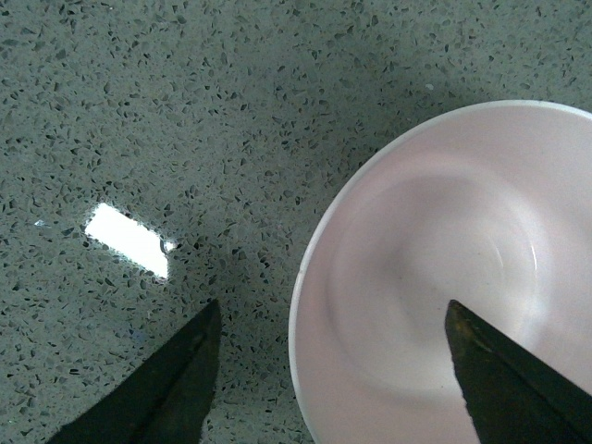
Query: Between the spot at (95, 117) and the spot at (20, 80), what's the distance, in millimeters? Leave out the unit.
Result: 24
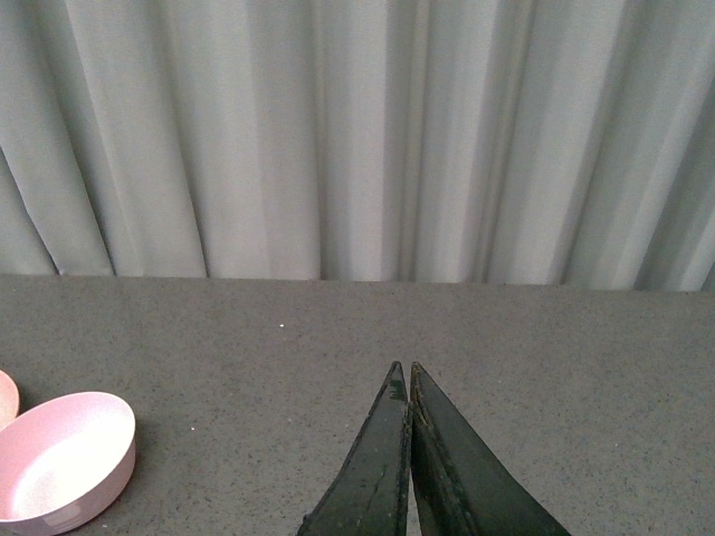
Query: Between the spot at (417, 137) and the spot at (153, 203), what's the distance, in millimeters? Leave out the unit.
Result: 372
